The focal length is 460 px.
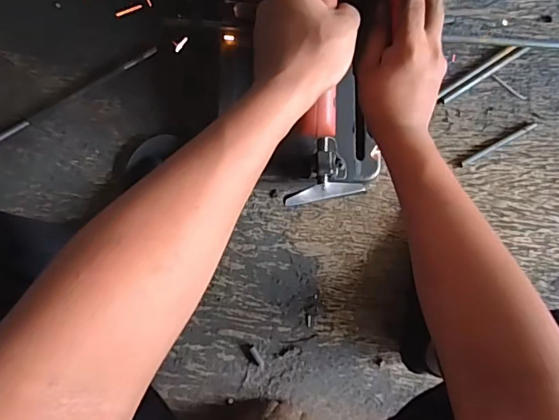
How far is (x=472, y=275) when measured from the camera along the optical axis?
11.61 inches

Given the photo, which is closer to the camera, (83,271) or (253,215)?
(83,271)

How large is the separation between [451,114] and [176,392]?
636mm

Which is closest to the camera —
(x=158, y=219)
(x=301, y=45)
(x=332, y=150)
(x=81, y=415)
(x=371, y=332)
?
(x=81, y=415)

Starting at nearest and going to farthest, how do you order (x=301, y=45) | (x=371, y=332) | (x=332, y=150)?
(x=301, y=45), (x=332, y=150), (x=371, y=332)

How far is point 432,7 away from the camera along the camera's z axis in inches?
14.61

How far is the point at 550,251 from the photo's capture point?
2.440ft

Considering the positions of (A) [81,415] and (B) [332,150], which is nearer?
(A) [81,415]

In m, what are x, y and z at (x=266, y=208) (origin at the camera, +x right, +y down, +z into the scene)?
(-0.018, -0.005, 0.761)

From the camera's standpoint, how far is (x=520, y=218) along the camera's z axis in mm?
749

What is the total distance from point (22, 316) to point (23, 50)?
0.710m

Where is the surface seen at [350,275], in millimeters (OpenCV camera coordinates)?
(118, 104, 751)

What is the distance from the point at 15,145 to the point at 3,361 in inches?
26.49

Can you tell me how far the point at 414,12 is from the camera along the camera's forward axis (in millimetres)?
351

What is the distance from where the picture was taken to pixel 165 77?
76.1 centimetres

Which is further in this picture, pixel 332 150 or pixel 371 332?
pixel 371 332

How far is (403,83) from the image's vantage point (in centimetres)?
37.9

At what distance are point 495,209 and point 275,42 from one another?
570mm

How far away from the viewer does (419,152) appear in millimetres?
367

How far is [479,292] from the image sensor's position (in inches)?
11.27

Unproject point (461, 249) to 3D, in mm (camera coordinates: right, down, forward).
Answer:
(126, 26, 309)

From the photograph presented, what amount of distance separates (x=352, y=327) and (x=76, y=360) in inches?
23.43
